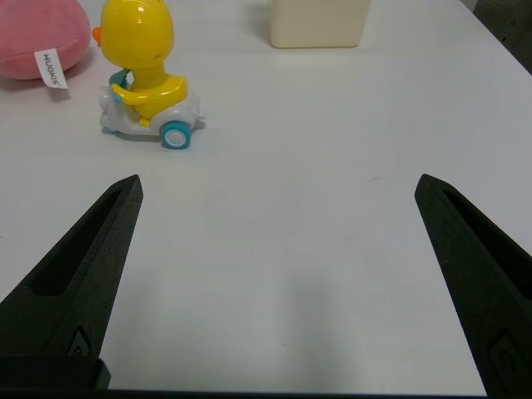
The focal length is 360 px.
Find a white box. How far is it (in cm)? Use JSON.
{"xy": [318, 22], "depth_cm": 41.9}
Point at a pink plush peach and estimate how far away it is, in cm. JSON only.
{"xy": [25, 34], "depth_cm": 34.2}
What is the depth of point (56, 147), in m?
0.319
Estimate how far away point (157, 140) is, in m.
0.322
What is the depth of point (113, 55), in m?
0.256
